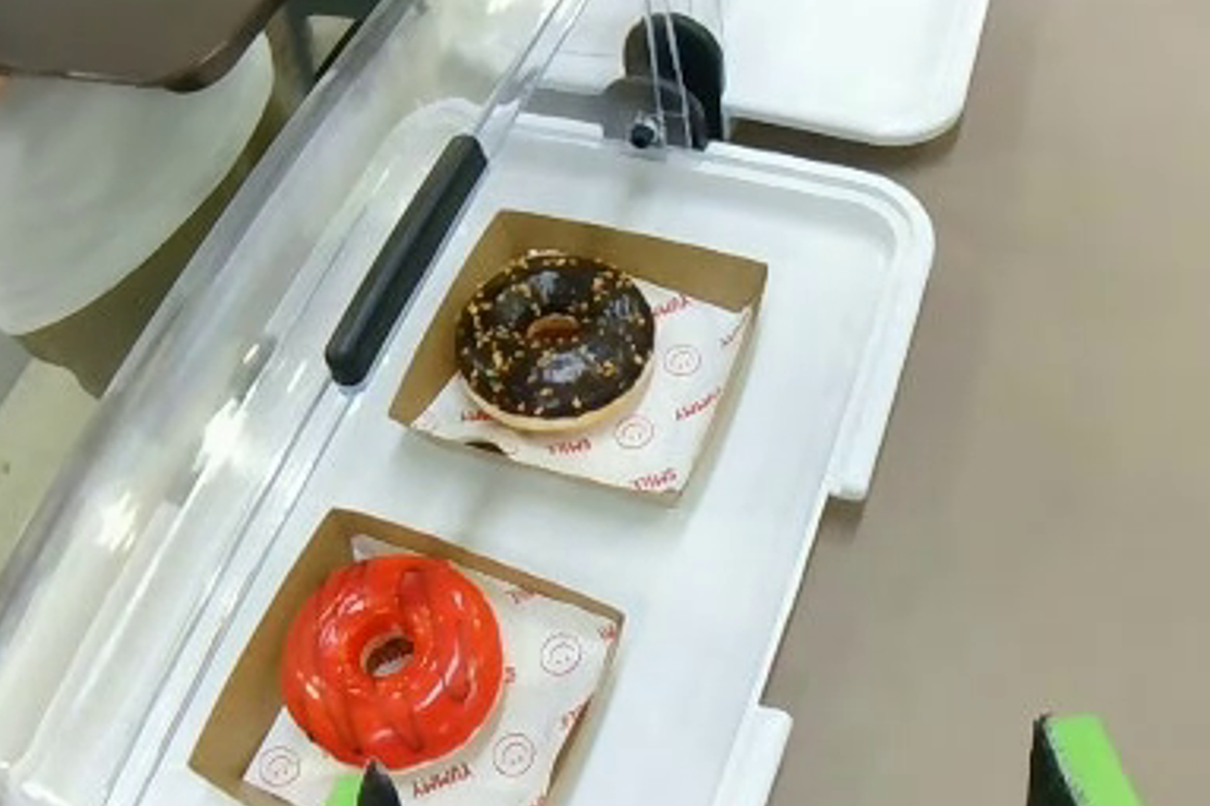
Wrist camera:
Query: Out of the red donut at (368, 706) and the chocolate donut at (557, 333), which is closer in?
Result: The red donut
